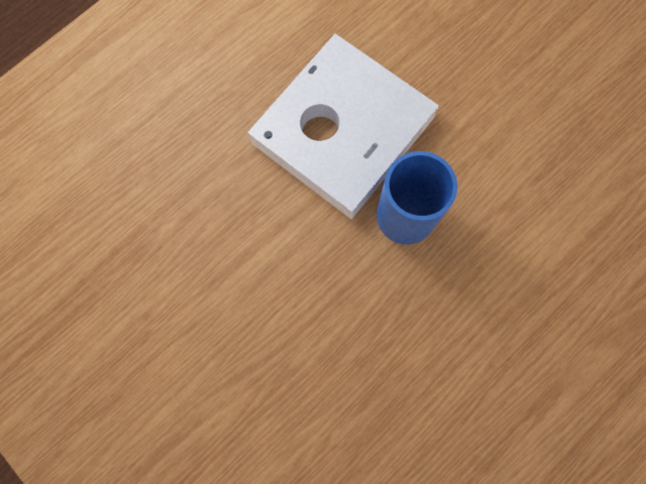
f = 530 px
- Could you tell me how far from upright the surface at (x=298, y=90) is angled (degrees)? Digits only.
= 90
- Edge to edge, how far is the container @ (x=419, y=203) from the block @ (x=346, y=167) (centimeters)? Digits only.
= 1.4
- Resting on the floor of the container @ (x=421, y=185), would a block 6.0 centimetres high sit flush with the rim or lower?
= yes
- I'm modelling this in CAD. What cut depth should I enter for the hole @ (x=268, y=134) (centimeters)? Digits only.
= 1.7
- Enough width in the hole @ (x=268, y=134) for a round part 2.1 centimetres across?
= no
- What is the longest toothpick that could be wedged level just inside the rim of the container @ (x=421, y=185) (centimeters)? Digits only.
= 6.7
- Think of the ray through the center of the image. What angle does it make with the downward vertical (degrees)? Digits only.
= 13
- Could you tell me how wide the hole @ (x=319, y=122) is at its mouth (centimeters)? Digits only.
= 5.0
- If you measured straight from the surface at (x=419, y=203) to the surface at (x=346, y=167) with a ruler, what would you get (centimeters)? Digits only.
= 10.3
